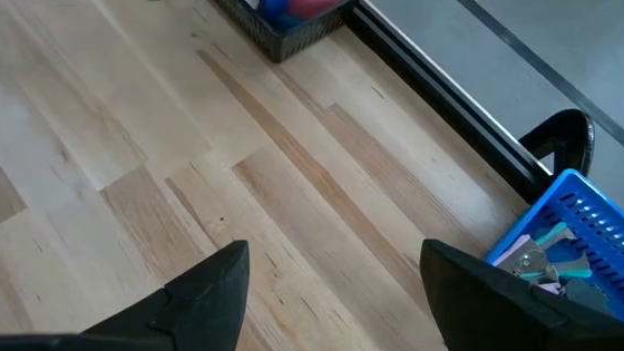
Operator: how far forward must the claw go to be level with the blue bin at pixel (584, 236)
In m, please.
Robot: 0.16 m
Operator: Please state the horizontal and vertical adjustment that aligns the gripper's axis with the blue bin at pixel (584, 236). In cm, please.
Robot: Right: 21 cm; down: 8 cm
